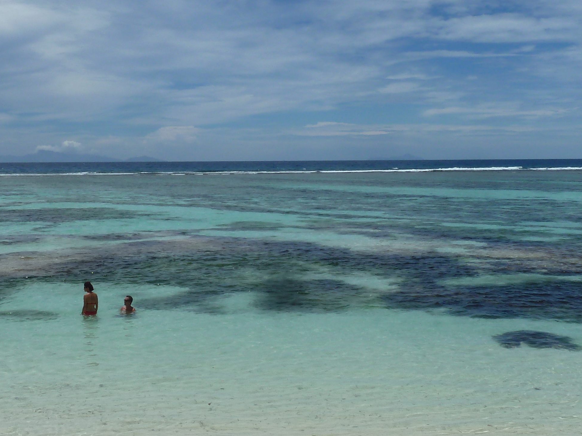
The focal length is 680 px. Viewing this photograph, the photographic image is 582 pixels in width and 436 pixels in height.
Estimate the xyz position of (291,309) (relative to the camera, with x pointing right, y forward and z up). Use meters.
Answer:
(-0.03, 14.95, -1.99)

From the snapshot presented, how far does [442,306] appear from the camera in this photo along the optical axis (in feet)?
50.6

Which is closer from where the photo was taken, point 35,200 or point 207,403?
point 207,403

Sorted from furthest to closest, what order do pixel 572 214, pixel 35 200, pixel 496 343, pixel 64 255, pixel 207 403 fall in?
pixel 35 200, pixel 572 214, pixel 64 255, pixel 496 343, pixel 207 403

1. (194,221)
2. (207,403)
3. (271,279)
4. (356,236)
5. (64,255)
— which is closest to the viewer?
(207,403)

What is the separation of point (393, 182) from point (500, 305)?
66.0m

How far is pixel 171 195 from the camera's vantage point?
54.1 meters

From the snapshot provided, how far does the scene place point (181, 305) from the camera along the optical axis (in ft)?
48.8

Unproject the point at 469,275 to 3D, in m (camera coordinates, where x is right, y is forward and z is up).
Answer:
(4.76, 19.27, -1.58)

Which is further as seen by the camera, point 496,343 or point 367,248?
point 367,248

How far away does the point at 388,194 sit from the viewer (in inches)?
2263

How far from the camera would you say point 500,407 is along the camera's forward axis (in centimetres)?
942

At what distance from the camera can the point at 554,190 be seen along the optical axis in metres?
65.3

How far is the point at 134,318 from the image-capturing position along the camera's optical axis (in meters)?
13.6

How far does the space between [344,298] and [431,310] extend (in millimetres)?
2050

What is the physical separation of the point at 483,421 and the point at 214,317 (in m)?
6.44

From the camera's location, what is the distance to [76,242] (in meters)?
24.9

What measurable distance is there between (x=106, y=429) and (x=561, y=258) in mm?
18274

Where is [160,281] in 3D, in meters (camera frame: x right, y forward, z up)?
(-3.41, 17.54, -1.67)

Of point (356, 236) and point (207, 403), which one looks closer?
point (207, 403)

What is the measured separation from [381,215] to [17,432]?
31.0 m

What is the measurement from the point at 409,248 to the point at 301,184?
49.9 meters

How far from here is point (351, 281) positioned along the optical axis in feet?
59.9
